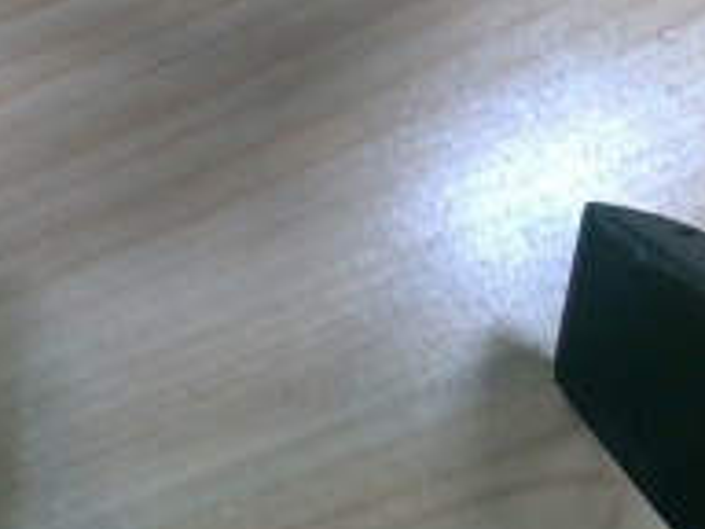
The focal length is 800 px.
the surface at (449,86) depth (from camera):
14.3 centimetres
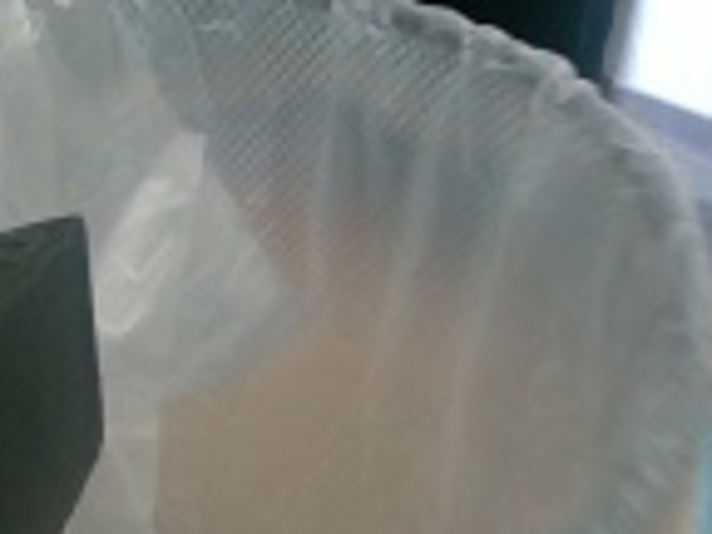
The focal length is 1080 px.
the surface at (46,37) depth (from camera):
28.6 centimetres
